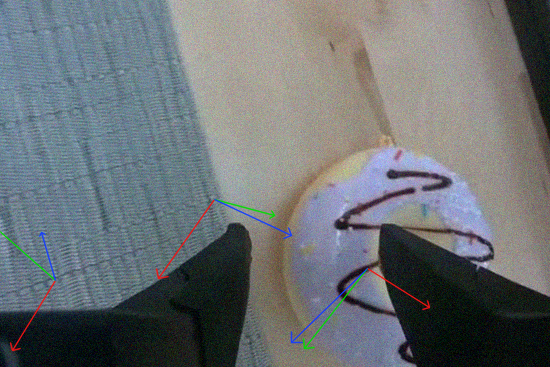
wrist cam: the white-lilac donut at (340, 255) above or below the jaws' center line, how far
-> Down: 1.0 centimeters.
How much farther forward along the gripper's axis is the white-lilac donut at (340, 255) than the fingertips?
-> 0.5 centimeters.
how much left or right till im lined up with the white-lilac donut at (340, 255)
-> Right: 0.9 centimeters.
